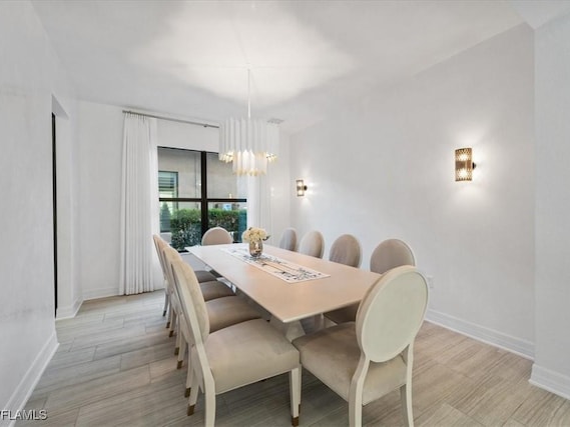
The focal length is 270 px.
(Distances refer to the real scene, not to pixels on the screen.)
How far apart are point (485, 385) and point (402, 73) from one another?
2982mm

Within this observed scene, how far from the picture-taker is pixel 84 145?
3.90 metres

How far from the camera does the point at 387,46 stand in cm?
246

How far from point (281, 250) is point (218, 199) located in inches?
89.9

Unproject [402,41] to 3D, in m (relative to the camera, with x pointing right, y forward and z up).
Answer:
(1.05, 2.38, 1.54)

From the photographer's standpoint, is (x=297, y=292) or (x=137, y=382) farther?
(x=137, y=382)

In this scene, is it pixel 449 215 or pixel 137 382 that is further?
pixel 449 215

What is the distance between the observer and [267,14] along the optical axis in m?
2.08

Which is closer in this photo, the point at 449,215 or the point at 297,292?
the point at 297,292

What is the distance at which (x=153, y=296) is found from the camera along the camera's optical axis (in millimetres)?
3996

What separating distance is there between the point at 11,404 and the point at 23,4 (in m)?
2.60

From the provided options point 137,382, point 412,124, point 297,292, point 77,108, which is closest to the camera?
point 297,292

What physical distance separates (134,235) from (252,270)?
2670 mm

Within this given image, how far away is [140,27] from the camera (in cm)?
227

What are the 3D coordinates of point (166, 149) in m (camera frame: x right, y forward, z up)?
(-1.97, 4.69, 1.08)

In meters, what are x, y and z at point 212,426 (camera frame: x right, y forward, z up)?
(-0.36, 1.39, -1.07)

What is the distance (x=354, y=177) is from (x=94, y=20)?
3148 mm

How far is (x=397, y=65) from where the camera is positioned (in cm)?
280

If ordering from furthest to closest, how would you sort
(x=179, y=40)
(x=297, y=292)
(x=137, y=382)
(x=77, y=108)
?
(x=77, y=108) > (x=179, y=40) > (x=137, y=382) > (x=297, y=292)

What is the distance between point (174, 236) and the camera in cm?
474

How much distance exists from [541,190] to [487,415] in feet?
4.91

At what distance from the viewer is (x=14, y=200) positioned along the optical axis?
1.82 meters

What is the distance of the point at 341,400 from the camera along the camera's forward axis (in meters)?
1.76
